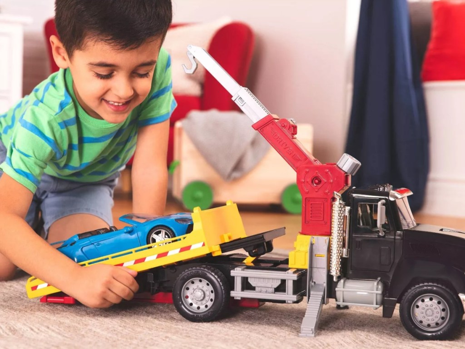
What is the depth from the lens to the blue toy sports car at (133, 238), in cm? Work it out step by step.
Edges: (57, 250), (191, 214)
Actual size across the view ≈ 21.4 cm
Size in pixels = sqrt((191 - 57)^2 + (250 - 214)^2) = 139 px
Focal length ≈ 600 px
Depth = focal length * actual size / size in pixels = 600 * 21.4 / 139 = 92.4 cm
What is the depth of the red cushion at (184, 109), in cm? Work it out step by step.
Edges: (171, 124), (200, 97)
Actual size across the view ≈ 17.0 cm
Size in pixels = sqrt((200 - 171)^2 + (124 - 97)^2) = 40 px
Depth = focal length * actual size / size in pixels = 600 * 17.0 / 40 = 255.0 cm
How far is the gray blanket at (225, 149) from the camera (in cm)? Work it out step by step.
Edges: (191, 111), (243, 175)
Actual size across the view ≈ 31.3 cm
Size in pixels = sqrt((243 - 191)^2 + (175 - 111)^2) = 82 px
Depth = focal length * actual size / size in pixels = 600 * 31.3 / 82 = 229.0 cm
